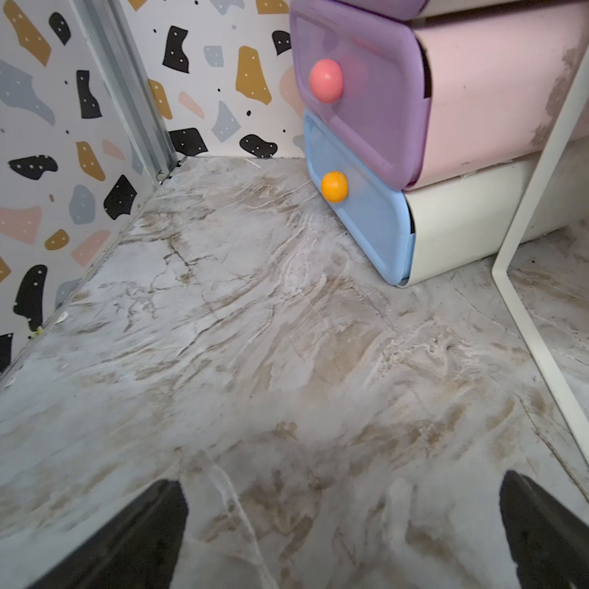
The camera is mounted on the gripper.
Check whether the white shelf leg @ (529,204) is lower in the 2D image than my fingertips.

no

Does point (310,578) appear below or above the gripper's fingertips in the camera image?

below

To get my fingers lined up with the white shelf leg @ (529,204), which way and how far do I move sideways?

12.8 cm to the right

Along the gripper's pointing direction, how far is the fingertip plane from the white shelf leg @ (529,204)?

16.8 cm

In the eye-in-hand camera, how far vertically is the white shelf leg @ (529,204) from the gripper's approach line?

4.4 cm up

